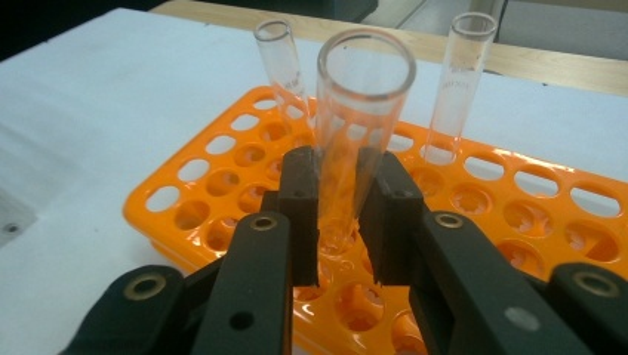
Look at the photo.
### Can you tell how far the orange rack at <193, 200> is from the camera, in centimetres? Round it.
16 centimetres

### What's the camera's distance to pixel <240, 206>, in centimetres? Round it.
16 centimetres

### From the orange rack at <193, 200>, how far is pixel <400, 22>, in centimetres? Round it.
208 centimetres

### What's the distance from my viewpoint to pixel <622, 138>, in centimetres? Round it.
22 centimetres

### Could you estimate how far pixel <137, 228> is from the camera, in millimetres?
160 millimetres

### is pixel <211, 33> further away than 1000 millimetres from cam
no

